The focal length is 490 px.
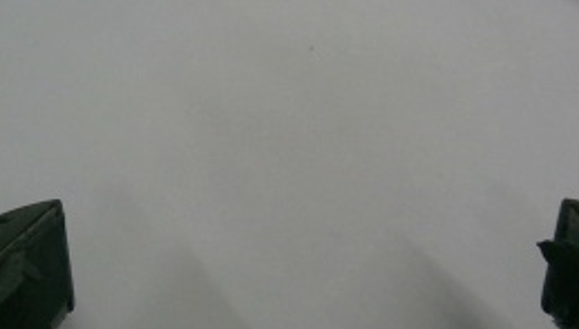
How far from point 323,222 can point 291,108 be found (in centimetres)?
3.7

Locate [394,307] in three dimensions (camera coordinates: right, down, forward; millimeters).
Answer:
(24, 34, 113)

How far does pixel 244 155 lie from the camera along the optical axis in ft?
0.437

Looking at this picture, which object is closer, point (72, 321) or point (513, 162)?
point (72, 321)

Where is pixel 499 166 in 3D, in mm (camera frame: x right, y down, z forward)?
(58, 1, 137)

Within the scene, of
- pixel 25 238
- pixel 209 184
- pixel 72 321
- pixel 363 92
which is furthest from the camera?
pixel 363 92

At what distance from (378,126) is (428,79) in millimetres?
25

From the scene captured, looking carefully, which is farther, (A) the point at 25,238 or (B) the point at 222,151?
(B) the point at 222,151

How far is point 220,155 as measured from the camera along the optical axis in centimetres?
13.3

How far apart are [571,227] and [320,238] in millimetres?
55

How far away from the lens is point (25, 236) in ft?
0.236

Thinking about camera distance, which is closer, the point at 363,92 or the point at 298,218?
the point at 298,218

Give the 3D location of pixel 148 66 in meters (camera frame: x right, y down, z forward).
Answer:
(-0.043, -0.030, 0.148)

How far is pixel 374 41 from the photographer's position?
16.0 centimetres

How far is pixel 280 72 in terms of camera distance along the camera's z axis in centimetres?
15.0

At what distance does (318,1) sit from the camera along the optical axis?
0.168 metres

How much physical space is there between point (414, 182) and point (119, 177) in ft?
0.259

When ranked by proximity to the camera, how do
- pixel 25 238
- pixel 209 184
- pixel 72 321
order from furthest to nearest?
pixel 209 184, pixel 72 321, pixel 25 238

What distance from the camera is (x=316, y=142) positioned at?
137 mm

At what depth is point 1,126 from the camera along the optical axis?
13.3cm

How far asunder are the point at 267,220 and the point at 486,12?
10.8cm

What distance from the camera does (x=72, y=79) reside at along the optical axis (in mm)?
143

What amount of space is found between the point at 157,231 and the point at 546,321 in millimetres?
95
